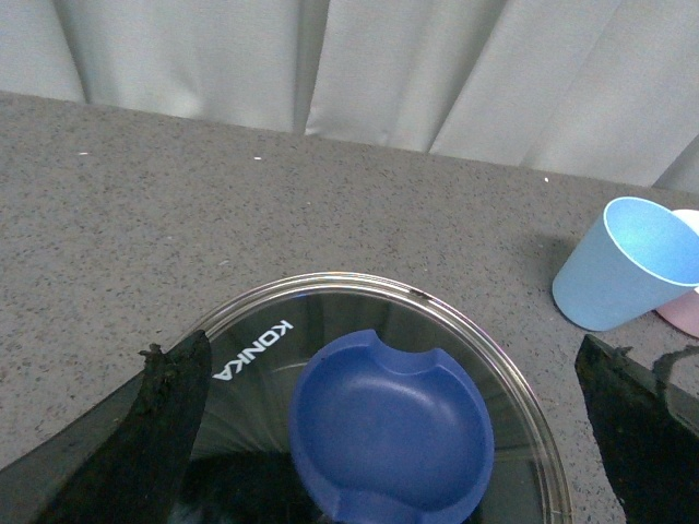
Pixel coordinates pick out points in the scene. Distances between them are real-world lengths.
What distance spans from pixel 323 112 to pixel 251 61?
7.4cm

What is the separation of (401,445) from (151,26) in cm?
35.8

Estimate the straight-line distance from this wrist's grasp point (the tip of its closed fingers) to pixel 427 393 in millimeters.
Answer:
39

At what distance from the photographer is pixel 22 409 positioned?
0.23 metres

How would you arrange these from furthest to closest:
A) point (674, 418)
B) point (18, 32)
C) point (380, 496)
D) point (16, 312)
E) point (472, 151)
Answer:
point (472, 151) → point (18, 32) → point (16, 312) → point (380, 496) → point (674, 418)

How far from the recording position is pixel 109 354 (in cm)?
25.4

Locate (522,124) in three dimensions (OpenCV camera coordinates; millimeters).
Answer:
(162, -134, 405)

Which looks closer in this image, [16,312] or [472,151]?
[16,312]

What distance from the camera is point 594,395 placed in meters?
0.09

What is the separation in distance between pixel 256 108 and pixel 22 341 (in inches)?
10.00

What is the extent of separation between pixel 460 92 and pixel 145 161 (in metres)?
0.28

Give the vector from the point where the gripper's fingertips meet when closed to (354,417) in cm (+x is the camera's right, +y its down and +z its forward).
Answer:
(-0.9, 2.5, 2.4)

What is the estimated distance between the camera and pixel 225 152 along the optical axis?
0.38 m

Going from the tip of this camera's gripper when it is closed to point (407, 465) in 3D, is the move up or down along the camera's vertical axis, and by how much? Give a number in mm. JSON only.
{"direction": "down", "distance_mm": 38}

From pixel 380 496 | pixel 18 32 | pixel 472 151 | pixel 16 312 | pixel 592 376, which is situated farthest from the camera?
pixel 472 151

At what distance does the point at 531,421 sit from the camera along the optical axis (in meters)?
0.18

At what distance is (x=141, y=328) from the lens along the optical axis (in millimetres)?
267

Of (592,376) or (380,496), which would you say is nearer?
(592,376)

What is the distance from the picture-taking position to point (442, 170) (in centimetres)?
42.1

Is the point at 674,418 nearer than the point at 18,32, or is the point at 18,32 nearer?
the point at 674,418

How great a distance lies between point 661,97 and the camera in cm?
39.0

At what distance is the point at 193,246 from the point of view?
31.2 centimetres

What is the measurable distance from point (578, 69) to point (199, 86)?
0.32 m

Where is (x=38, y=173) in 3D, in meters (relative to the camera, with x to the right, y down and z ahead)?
(-0.234, -0.072, 0.325)

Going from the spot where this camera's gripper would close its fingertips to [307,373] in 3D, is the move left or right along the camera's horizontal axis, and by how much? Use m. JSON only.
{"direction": "left", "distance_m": 0.022}

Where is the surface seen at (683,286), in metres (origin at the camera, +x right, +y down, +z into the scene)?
(0.203, 0.011, 0.263)

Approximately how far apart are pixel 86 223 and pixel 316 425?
267 mm
